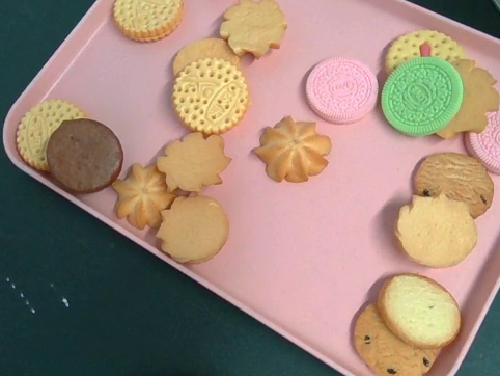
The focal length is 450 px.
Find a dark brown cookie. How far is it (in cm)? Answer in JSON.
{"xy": [85, 153], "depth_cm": 26.5}
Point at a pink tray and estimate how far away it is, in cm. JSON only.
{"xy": [308, 257], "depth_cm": 25.7}
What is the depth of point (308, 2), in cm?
30.2
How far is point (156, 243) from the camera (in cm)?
26.8
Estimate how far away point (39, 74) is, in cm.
29.8
